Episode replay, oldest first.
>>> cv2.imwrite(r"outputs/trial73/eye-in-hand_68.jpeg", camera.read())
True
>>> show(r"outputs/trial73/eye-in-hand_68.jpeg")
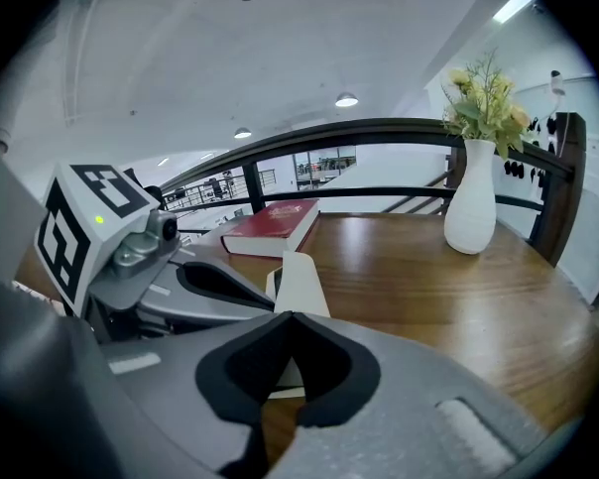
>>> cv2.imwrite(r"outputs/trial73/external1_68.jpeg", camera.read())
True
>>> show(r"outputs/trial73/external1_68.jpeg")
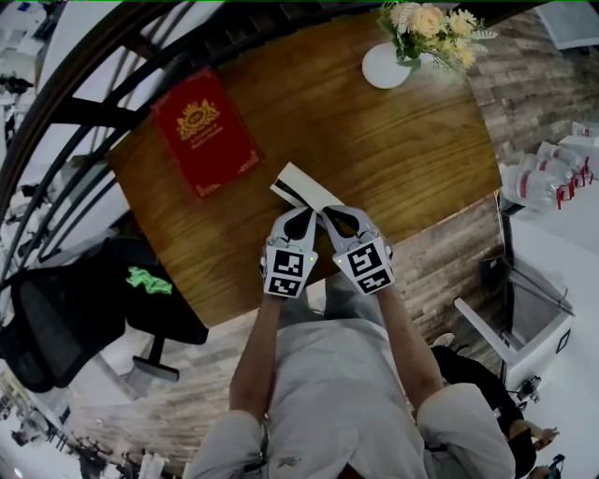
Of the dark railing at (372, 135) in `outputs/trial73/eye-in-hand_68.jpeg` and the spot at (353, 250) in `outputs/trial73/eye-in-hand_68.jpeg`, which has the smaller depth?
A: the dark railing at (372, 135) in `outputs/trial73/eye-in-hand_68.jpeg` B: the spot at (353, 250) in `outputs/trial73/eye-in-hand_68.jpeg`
B
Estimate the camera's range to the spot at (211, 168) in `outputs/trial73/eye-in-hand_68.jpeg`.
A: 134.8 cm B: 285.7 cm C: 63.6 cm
C
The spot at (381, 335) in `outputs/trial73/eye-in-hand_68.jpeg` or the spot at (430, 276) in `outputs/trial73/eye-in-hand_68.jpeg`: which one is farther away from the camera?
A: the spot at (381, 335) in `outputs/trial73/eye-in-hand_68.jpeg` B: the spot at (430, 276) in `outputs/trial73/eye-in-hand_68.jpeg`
B
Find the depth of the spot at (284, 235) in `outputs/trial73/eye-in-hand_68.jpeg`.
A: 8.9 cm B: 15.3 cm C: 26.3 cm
C
